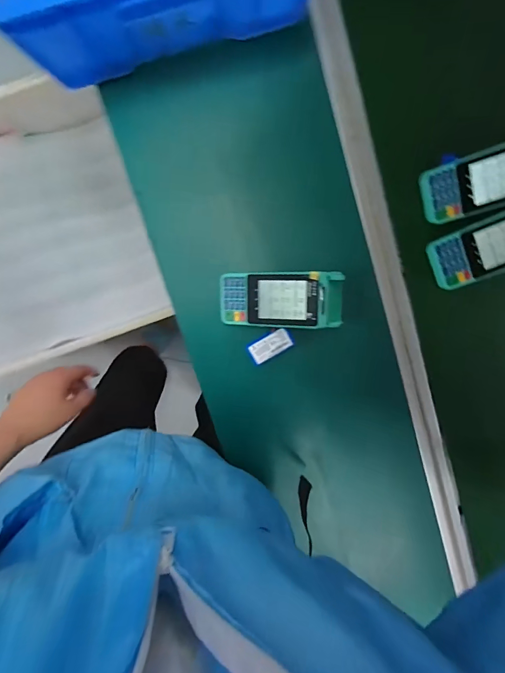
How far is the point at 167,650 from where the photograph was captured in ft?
0.60

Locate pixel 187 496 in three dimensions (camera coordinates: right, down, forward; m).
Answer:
(-0.065, 0.162, 0.376)

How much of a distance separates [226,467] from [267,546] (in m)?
0.20

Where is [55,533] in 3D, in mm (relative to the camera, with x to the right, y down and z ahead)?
(-165, 166, 320)

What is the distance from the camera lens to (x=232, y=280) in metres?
0.53

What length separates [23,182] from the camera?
0.81m

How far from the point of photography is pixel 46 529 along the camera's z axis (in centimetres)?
33.5

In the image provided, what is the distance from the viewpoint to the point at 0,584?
0.21 metres

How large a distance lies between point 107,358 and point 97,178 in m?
0.51

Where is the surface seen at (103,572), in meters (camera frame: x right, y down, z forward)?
(-0.082, 0.130, 0.208)

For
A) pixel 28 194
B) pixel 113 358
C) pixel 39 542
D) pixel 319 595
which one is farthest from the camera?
pixel 113 358

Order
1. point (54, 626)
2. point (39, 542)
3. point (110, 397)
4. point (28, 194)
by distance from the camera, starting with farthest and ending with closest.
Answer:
point (110, 397) → point (28, 194) → point (39, 542) → point (54, 626)

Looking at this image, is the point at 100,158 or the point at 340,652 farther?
the point at 100,158

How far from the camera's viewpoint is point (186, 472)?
16.17 inches

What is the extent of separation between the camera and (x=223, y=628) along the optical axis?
179 mm

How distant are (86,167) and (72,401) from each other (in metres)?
0.57

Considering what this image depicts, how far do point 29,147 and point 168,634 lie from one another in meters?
0.92

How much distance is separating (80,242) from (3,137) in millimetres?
237

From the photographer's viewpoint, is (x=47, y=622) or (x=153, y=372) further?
(x=153, y=372)

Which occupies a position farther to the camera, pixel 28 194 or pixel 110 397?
pixel 110 397

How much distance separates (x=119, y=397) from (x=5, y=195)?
545 mm

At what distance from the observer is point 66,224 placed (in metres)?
0.85

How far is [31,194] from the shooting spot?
2.670 ft
